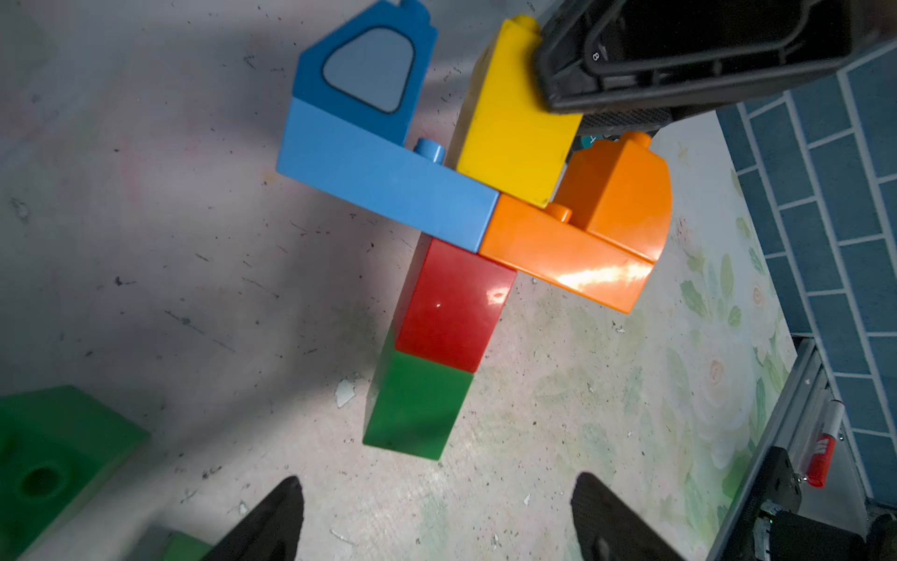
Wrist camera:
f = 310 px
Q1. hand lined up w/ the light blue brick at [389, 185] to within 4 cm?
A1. Nope.

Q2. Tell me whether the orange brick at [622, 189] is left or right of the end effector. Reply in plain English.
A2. The side of the gripper that the orange brick at [622, 189] is on is the right.

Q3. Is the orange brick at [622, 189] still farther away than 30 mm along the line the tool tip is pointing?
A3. Yep.

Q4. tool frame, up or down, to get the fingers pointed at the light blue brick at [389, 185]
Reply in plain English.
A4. In the gripper's own frame, pointing straight at the light blue brick at [389, 185] requires the gripper to move up.

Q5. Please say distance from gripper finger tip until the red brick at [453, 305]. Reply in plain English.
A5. The gap from the gripper tips to the red brick at [453, 305] is around 5.0 cm.

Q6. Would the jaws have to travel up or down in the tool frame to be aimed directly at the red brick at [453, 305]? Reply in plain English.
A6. In the tool frame, pointing straight at the red brick at [453, 305] requires the gripper to move up.

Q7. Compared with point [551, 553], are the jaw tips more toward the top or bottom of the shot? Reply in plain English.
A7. The jaw tips are nearer the top of the shot than point [551, 553].

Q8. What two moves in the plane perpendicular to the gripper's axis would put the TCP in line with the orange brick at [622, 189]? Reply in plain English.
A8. The in-plane displacement from the gripper axis to the orange brick at [622, 189] amounts to 5.8 cm to the right and 7.3 cm up.

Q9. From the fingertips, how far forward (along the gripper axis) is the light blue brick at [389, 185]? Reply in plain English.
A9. In the pointing direction, the distance still to close between the jaws and the light blue brick at [389, 185] is 3.0 cm.

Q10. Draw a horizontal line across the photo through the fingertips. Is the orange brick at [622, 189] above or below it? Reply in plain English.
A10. In the photo, the orange brick at [622, 189] is above the fingertips.

